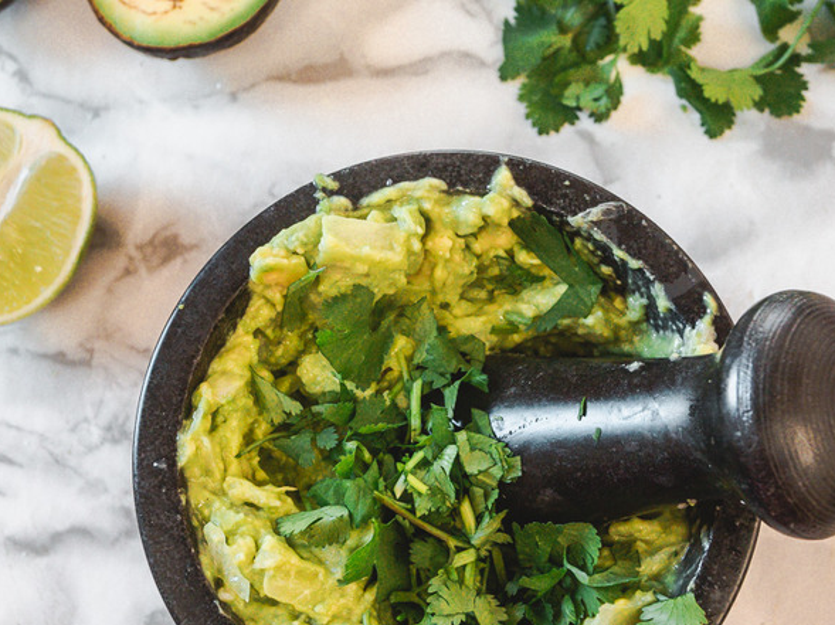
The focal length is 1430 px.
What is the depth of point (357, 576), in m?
0.320
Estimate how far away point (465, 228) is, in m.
0.333
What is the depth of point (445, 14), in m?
0.398
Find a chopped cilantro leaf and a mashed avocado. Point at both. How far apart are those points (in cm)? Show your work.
Chopped cilantro leaf: pixel (560, 267), depth ≈ 33.5 cm
Mashed avocado: pixel (403, 458), depth ≈ 33.2 cm
Gap across the image ≈ 5.8 cm
Depth gap = 33.5 - 33.2 = 0.3 cm
Distance = sqrt(gap across the image^2 + depth gap^2) = sqrt(5.8^2 + 0.3^2) = 5.8 cm
